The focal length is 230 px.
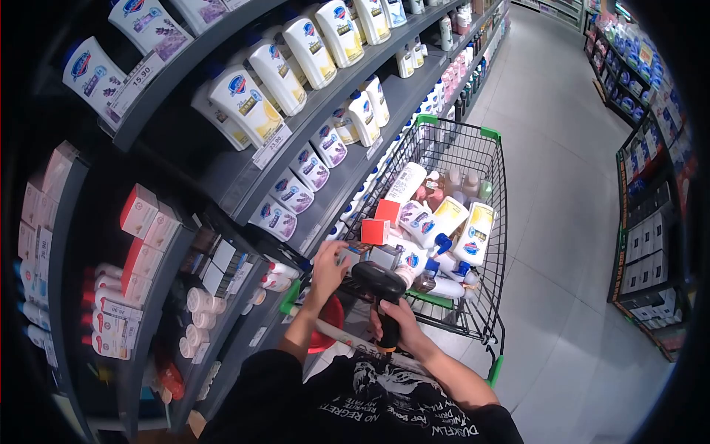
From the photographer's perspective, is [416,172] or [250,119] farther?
[416,172]

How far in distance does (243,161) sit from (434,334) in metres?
1.30

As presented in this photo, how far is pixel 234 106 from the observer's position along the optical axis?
0.35 m

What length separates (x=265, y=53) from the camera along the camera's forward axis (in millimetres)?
334

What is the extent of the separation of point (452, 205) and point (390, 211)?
0.20 metres

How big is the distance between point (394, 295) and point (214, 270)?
0.44 metres

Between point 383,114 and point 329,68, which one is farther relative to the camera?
point 383,114

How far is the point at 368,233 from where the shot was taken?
65.6 centimetres

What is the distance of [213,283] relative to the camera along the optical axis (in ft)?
1.56

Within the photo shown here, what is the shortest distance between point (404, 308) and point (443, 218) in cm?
38.7

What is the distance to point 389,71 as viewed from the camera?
2.921ft

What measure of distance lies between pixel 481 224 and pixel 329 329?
534 mm

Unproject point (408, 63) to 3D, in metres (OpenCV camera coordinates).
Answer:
(0.241, -0.737, 0.830)

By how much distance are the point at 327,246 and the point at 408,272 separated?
0.27 meters

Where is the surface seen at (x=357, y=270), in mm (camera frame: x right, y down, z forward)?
(3, 80, 394)

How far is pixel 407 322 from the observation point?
33.2 centimetres

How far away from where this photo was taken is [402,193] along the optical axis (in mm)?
754

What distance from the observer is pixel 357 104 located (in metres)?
0.63

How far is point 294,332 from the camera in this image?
0.40 meters

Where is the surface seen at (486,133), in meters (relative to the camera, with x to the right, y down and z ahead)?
(0.506, -0.354, 0.725)

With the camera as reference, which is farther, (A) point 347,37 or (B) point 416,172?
(B) point 416,172

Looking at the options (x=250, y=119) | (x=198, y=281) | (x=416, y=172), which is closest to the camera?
(x=250, y=119)

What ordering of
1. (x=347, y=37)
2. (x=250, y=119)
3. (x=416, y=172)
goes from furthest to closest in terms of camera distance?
1. (x=416, y=172)
2. (x=347, y=37)
3. (x=250, y=119)
